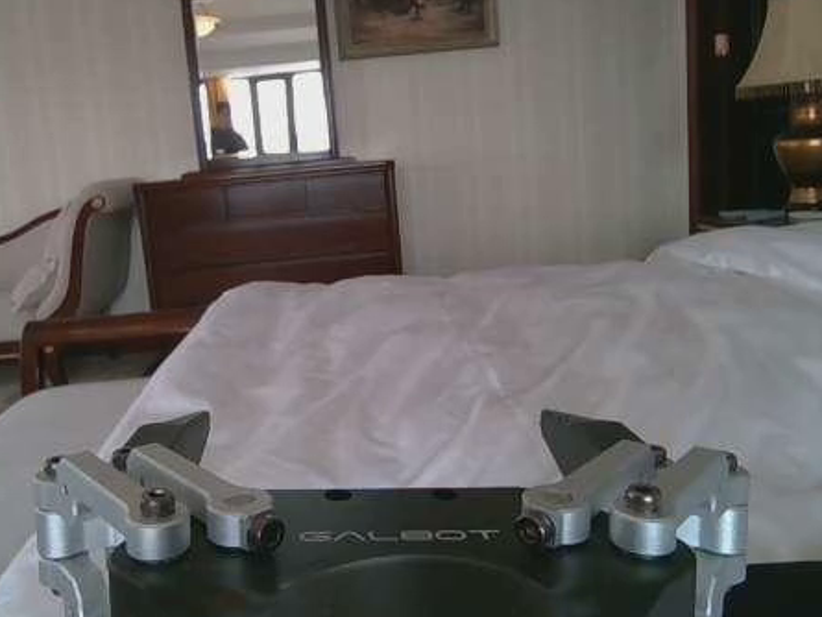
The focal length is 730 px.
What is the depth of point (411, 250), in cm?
378.4
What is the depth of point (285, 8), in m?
3.56
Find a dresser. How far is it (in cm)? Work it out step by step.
Location: (303, 222)
Edge pixels: (144, 246), (395, 212)
Span in pixels = √((395 − 144)² + (246 − 212)²) = 253 px
True span ≈ 113.7 cm
Distance from the camera = focal length × true span ÷ span in pixels = 730 × 113.7 ÷ 253 = 328.1 cm
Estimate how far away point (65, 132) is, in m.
3.65
